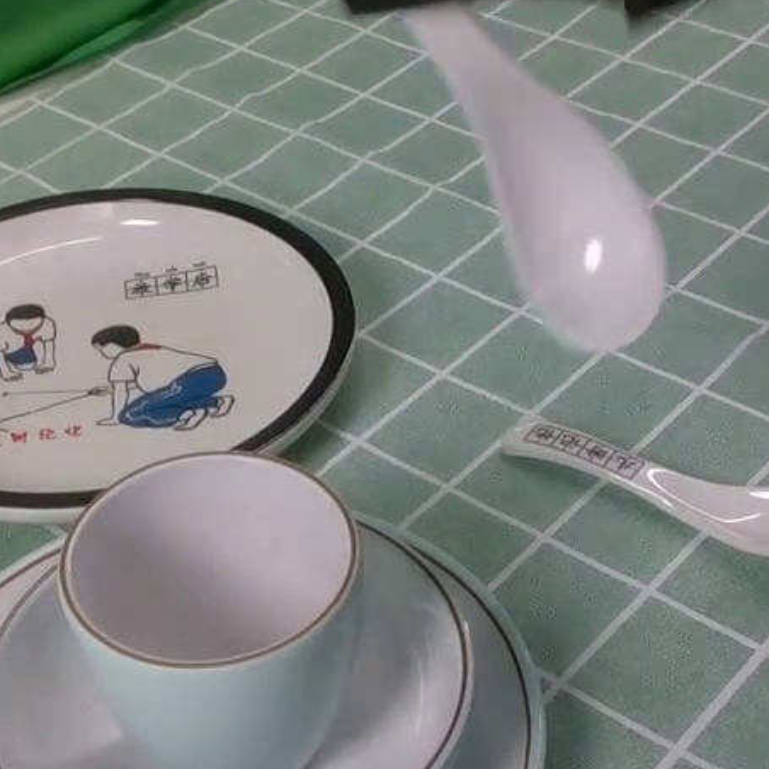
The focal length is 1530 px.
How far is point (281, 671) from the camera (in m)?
0.352
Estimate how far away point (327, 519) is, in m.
0.381
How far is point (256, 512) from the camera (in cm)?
39.5
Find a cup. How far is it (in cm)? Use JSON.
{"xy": [211, 546], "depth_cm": 39.8}
